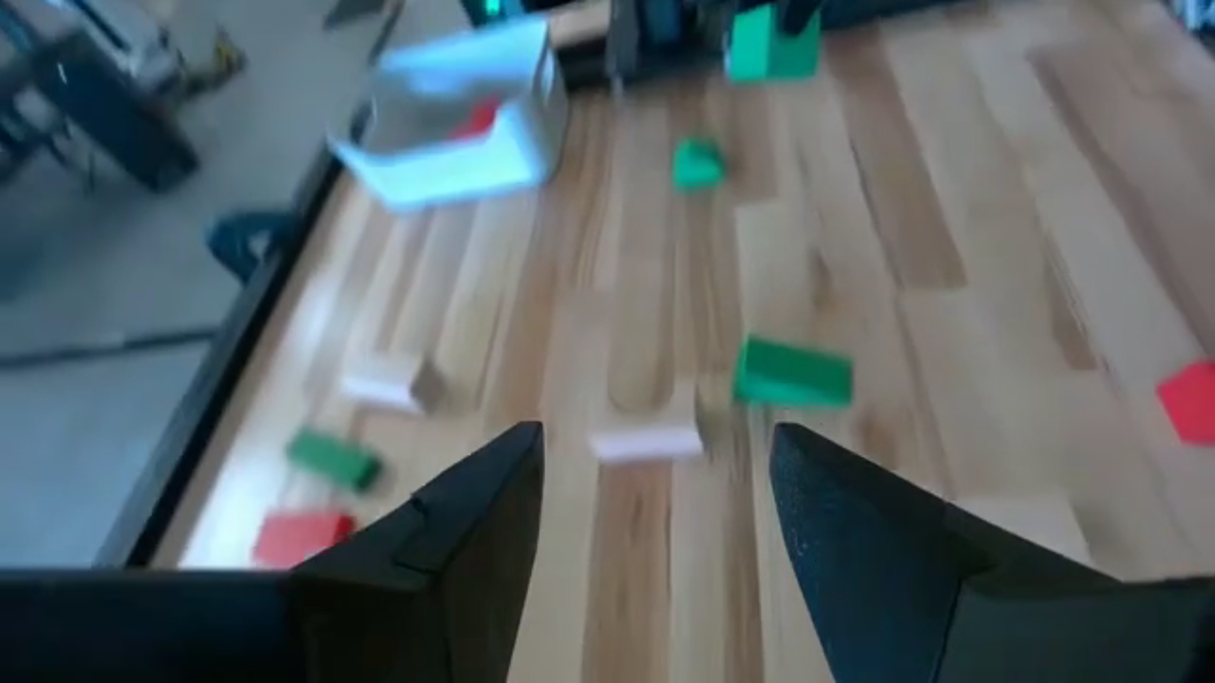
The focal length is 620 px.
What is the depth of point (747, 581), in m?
0.300
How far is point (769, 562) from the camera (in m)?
0.301
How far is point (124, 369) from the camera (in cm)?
209.5
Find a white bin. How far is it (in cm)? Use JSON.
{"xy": [420, 167], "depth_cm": 53.4}
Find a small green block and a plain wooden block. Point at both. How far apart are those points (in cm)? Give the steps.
Small green block: pixel (697, 169), depth: about 47.2 cm
Plain wooden block: pixel (631, 437), depth: about 33.6 cm
Difference across the image: about 19.3 cm
Depth difference = 47.2 - 33.6 = 13.6 cm
Distance = sqrt(difference across the image^2 + depth difference^2) = sqrt(19.3^2 + 13.6^2) = 23.6 cm
